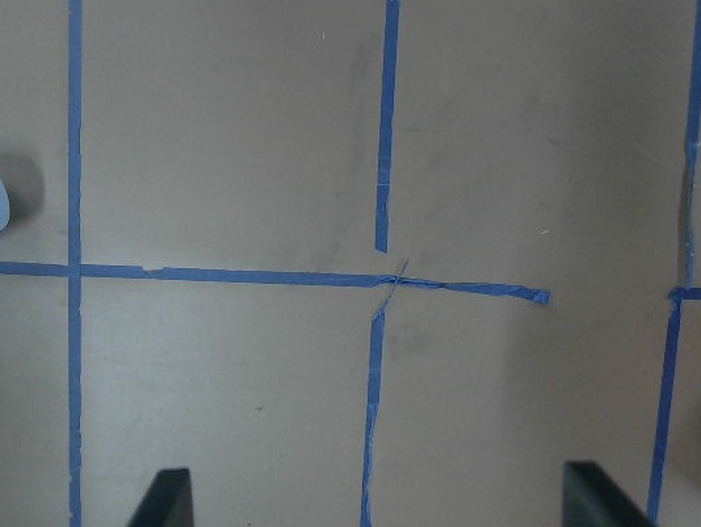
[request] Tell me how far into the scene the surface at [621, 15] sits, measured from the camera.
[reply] Approximately 0.473 m
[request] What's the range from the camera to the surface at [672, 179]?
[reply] Approximately 0.487 m
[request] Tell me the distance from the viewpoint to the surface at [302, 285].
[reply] Approximately 0.486 m
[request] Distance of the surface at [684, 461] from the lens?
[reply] Approximately 0.509 m
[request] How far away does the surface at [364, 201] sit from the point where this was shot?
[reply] Approximately 0.481 m
